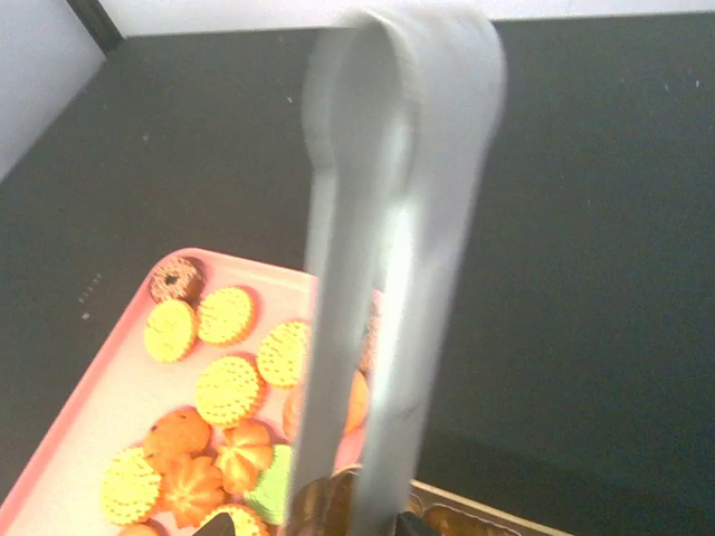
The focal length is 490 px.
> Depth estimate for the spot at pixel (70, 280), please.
42.4cm
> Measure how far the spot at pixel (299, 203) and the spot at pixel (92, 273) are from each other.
20.5cm
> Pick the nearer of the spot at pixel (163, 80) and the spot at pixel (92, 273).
the spot at pixel (92, 273)
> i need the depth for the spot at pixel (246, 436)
28.9cm
